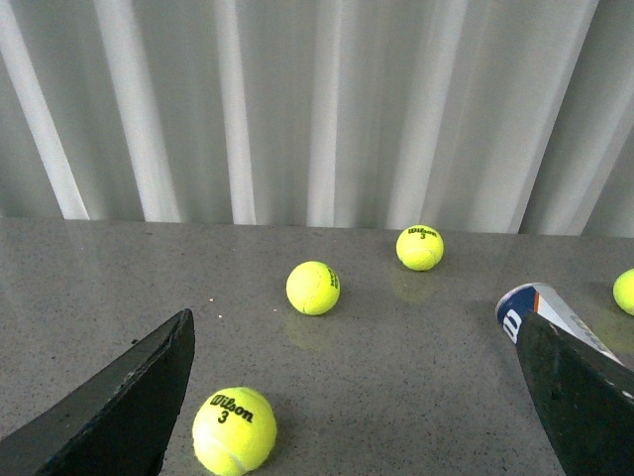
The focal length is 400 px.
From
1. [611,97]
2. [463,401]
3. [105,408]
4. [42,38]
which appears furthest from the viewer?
[611,97]

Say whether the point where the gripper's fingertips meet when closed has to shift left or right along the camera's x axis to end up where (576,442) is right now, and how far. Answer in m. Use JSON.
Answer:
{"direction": "right", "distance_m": 0.044}

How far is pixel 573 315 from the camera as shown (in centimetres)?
38.9

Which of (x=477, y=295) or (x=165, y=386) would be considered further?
(x=477, y=295)

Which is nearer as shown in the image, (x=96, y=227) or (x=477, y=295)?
(x=477, y=295)

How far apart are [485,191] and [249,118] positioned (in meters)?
0.421

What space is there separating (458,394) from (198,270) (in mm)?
380

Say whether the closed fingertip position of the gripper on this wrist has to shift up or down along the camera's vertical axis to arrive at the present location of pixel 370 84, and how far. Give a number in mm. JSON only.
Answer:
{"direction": "up", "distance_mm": 261}

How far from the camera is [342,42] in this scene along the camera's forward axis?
0.537 m

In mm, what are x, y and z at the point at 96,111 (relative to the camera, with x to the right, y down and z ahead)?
(-348, -209, 620)

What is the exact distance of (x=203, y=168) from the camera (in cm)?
68.0

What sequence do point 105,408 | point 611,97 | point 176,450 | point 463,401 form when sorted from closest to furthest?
point 105,408 < point 176,450 < point 463,401 < point 611,97

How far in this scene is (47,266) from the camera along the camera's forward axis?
56.7 centimetres

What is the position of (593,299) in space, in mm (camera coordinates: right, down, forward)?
(403, 81, 568)

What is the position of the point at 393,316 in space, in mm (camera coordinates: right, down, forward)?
(100, 95, 514)

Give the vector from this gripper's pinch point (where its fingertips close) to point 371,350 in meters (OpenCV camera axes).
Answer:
(0.056, 0.103, 0.359)

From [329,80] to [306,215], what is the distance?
0.778 feet

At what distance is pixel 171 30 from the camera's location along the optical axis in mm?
552

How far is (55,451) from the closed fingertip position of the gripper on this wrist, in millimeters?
65

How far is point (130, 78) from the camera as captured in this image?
556 millimetres

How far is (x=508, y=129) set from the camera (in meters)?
0.626

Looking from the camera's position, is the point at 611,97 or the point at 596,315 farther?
the point at 611,97

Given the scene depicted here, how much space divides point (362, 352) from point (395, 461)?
130 millimetres

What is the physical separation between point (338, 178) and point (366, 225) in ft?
0.417

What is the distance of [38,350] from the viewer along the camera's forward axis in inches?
17.02

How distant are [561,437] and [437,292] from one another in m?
0.495

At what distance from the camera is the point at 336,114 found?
59.0 centimetres
